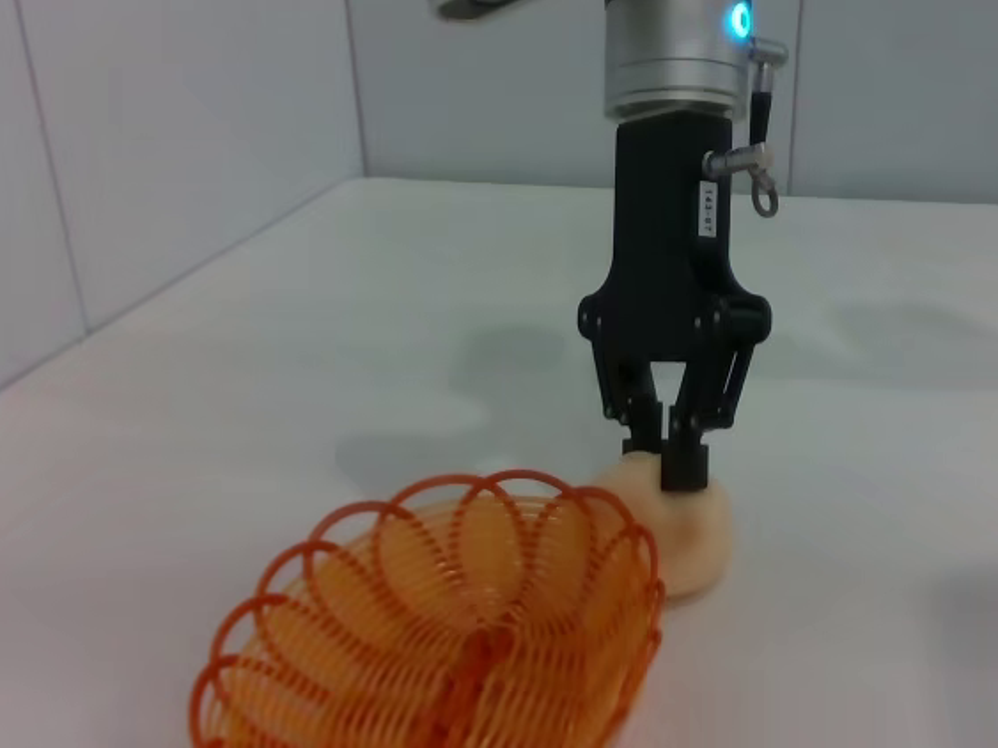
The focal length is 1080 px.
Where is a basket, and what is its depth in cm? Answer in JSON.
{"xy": [488, 615], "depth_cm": 40.4}
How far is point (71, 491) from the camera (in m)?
0.504
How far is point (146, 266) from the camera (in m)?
0.703
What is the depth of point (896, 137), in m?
0.866
